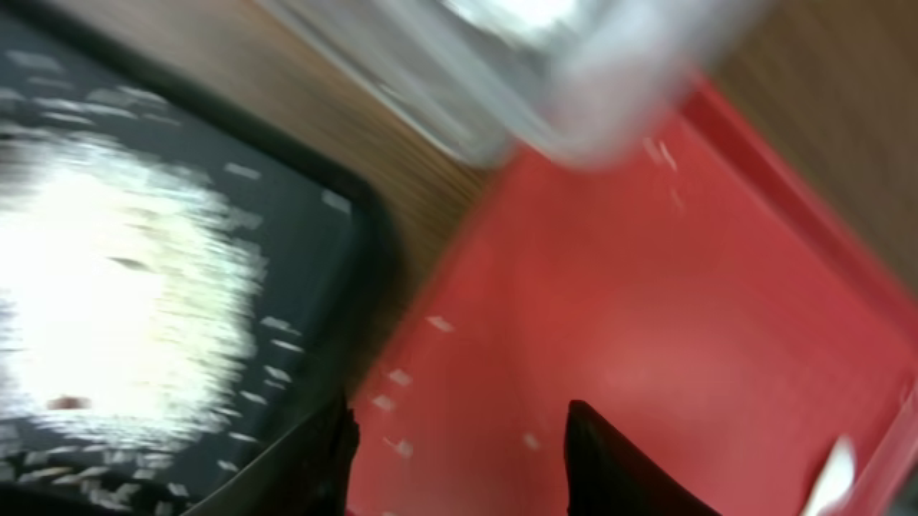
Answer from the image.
Lateral offset, tool tip to the black tray at pixel (344,215)? Roughly is fine. 2 inches left
How far is the black tray at pixel (344,215) from where the picture was taken? Roughly is fine. 8 inches
